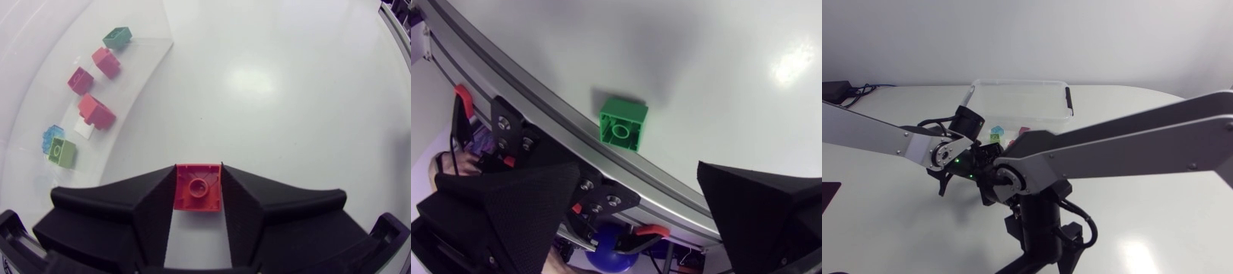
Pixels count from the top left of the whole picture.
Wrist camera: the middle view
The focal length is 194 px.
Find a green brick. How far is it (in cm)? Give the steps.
Pixel: (624, 124)
Endpoints: (615, 144), (627, 98)
Size in pixels = √((627 - 615)² + (144 - 98)²) = 48 px
Physical size ≈ 3.7 cm
Depth = focal length · physical size / size in pixels = 194 · 3.7 / 48 = 15.0 cm
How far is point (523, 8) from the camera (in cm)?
11.5
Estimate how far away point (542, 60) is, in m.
0.144
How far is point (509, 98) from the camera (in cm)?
13.2
